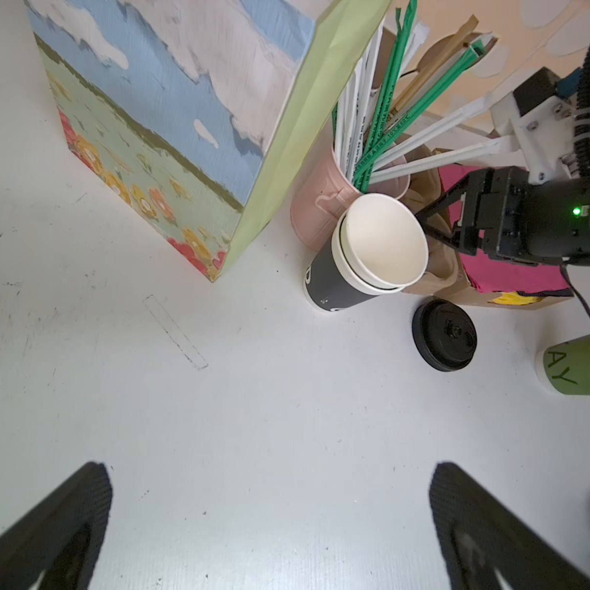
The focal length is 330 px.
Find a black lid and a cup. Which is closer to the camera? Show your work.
Black lid: at (442, 326), depth ≈ 42.0 cm
Cup: at (337, 287), depth ≈ 32.8 cm
Depths: 32.8 < 42.0
Answer: cup
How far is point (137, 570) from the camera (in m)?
0.269
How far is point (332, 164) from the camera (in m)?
0.329
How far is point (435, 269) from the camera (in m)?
0.418
